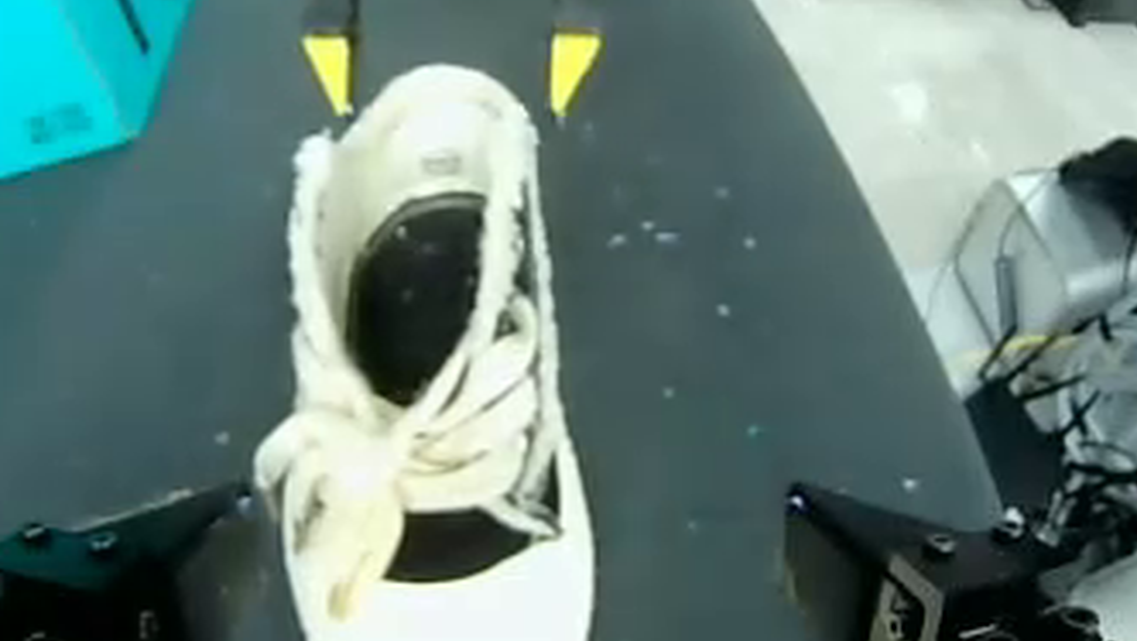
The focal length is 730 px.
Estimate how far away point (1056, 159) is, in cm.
127.4
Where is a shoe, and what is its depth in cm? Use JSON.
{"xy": [416, 474], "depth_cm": 17.9}
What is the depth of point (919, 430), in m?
0.245
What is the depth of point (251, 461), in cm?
26.3
